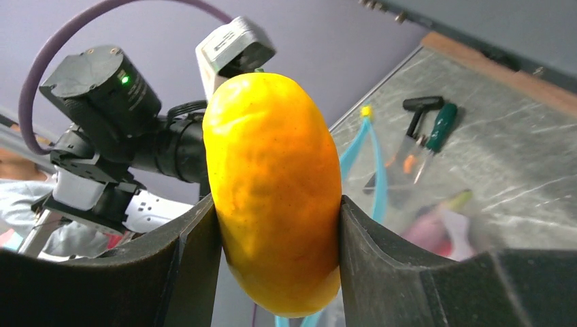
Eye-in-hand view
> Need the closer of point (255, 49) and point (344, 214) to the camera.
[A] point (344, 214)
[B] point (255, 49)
[A]
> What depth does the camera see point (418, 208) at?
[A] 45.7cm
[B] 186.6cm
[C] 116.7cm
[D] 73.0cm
[A]
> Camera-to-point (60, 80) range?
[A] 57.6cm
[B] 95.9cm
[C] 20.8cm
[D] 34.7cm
[C]
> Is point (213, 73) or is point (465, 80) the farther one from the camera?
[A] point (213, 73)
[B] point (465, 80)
[B]
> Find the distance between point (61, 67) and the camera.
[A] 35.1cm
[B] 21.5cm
[B]
